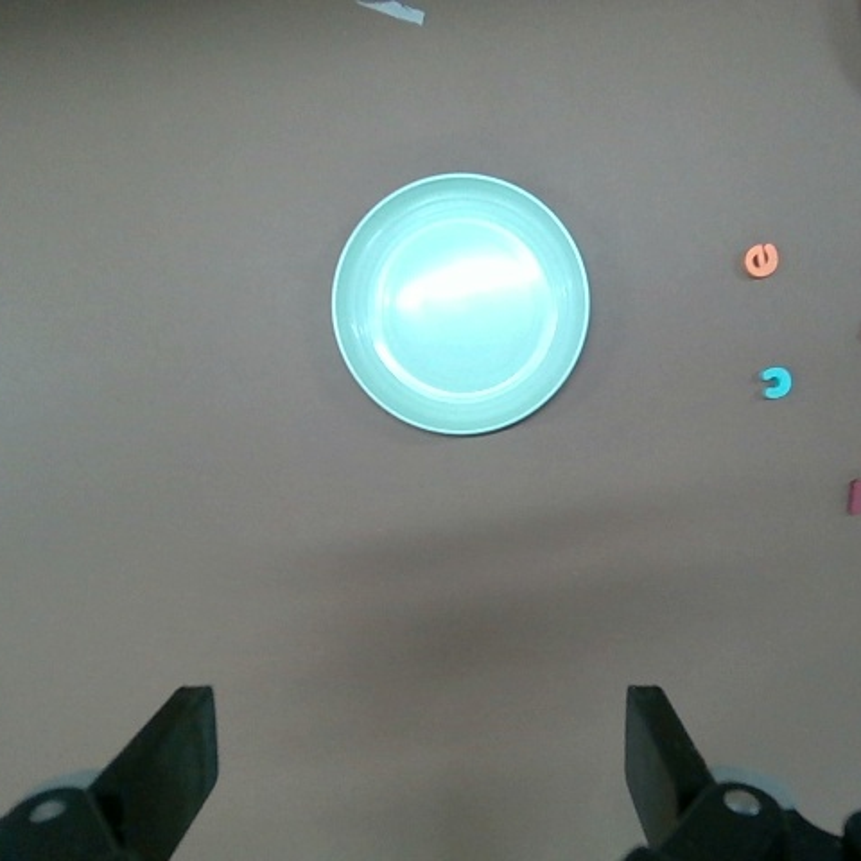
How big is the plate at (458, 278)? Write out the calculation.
Actual size: about 19.7 cm
Opposite edges: (460, 174), (460, 433)
Apparent size = 433 - 174 = 259 px
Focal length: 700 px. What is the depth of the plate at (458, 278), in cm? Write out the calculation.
Depth = focal length * actual size / apparent size = 700 * 19.7 / 259 = 53.2 cm
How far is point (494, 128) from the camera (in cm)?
54.4
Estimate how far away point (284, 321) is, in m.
0.562
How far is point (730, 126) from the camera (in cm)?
53.9
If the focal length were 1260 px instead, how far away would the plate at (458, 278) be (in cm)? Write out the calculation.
Depth = focal length * actual size / apparent size = 1260 * 19.7 / 259 = 95.8 cm
